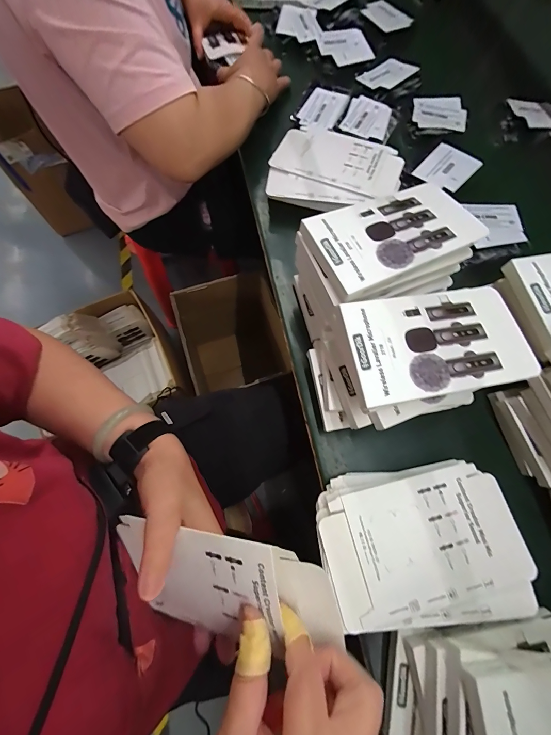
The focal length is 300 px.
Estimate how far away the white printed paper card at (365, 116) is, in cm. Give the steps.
Endpoints: (347, 111), (388, 126)
Real span ≈ 7.5 cm
Apparent span = √((388 - 347)² + (126 - 111)²) = 44 px
Depth = focal length · real span / apparent span = 300 · 7.5 / 44 = 51.1 cm
